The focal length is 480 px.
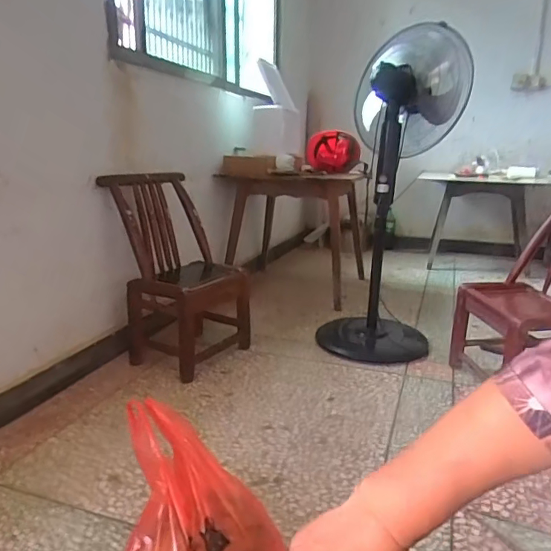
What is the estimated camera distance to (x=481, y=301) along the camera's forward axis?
1.528 m

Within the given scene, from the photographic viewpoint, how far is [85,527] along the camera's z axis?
37.75 inches

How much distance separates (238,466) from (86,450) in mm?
386

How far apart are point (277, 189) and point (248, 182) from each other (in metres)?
0.128

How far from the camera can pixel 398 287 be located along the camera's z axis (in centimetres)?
243.4

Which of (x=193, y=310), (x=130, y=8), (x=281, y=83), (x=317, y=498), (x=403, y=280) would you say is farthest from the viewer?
(x=403, y=280)

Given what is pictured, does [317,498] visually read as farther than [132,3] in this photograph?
No

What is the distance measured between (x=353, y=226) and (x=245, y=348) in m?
1.129

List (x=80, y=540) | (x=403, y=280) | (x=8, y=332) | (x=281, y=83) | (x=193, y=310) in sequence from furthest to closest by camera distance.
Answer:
(x=403, y=280), (x=281, y=83), (x=193, y=310), (x=8, y=332), (x=80, y=540)

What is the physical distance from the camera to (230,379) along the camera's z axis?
157.7 cm

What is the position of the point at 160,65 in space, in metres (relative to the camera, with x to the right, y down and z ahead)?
(-0.384, -0.700, 1.604)

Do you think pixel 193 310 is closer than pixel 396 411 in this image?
No

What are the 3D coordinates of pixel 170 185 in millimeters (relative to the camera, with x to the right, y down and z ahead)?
(-363, -312, 1664)

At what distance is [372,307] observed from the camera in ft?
6.139

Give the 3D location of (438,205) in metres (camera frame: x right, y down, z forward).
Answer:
(0.951, -0.406, 2.800)

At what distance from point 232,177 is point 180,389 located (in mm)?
949

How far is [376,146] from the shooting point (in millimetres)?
1676

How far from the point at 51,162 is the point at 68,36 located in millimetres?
359

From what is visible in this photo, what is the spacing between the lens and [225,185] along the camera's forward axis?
2.077 m

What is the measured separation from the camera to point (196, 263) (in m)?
1.741

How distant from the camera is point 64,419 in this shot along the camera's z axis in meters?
1.318

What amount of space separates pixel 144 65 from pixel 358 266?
1593mm

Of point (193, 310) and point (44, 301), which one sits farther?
point (193, 310)
